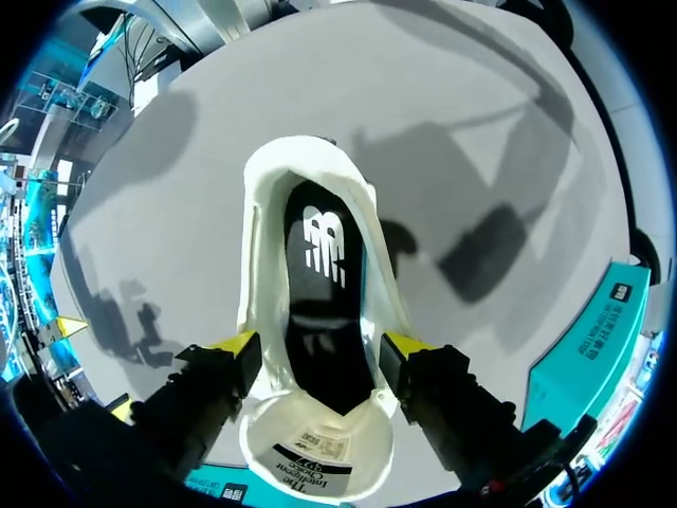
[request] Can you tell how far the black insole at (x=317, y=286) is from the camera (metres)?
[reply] 0.168 metres
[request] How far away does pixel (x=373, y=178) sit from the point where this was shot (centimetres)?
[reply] 19.3 centimetres
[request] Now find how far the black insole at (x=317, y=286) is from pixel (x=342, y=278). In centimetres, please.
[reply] 1.9 centimetres
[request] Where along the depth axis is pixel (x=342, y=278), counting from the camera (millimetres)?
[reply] 165 millimetres
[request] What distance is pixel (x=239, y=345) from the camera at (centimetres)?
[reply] 8.0 centimetres
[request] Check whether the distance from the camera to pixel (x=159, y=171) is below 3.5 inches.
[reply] no
